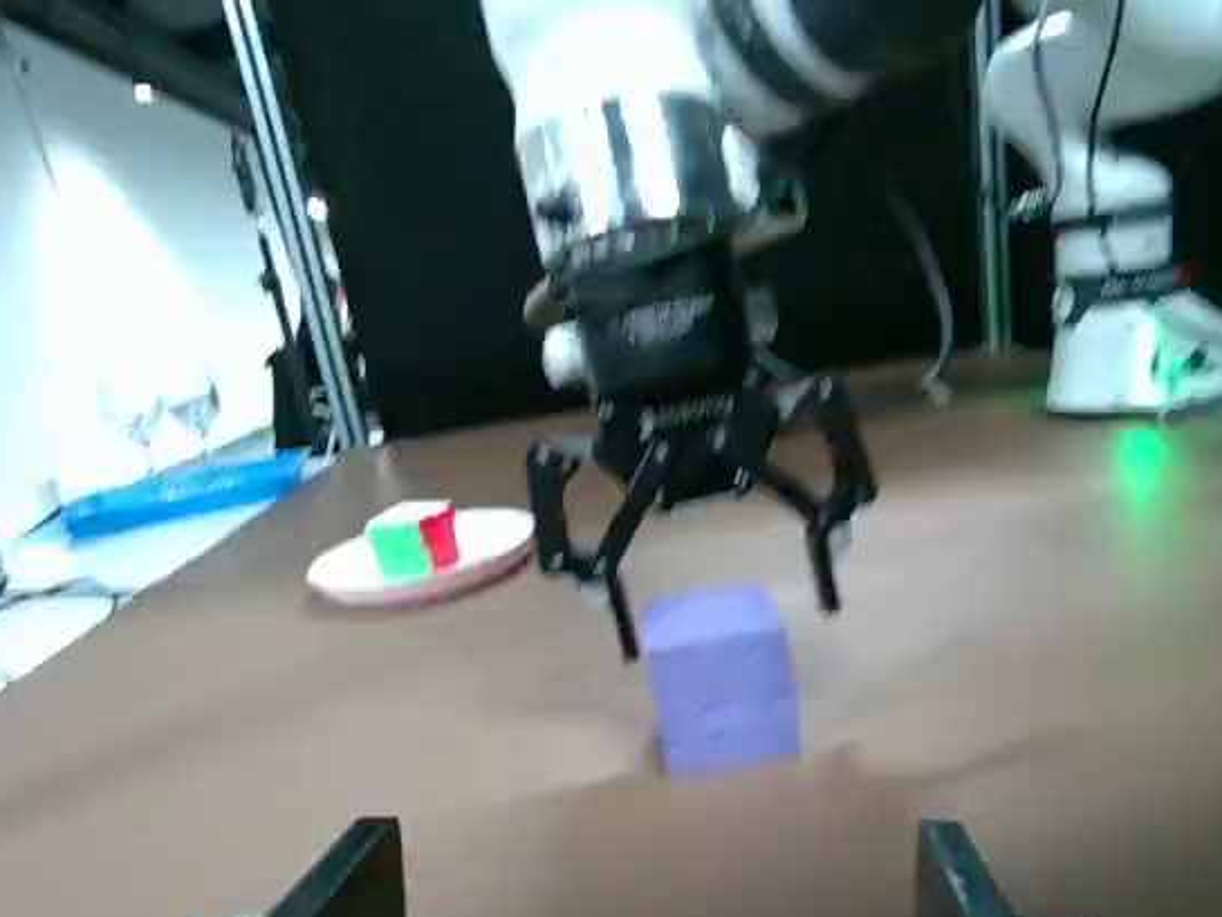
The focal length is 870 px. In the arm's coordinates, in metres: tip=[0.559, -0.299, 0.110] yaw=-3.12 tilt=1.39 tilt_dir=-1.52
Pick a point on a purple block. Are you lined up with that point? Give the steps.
Purple block: at (725, 675)
Where the gripper would land if lowered straight down: below the picture
Gap right in the picture ~ 0.000 m
Gap up in the picture ~ 0.194 m
Picture right, in the arm's axes = (cos(yaw), sin(yaw)) = (cos(-3.12), sin(-3.12)) = (-1.000, -0.022)
Picture up, in the arm's axes = (-sin(yaw), cos(yaw)) = (0.022, -1.000)
Move = gap right * picture right + gap up * picture up = 0.000 * (-1.000, -0.022) + 0.194 * (0.022, -1.000) = (0.004, -0.194) m
New position = tip + move = (0.559, -0.299) + (0.004, -0.194) = (0.563, -0.493) m
Distance to move = sqrt(0.004**2 + (-0.194)**2) = 0.194 m
Lined up (within 0.02 m)? 0.194 >= 0.02, so no
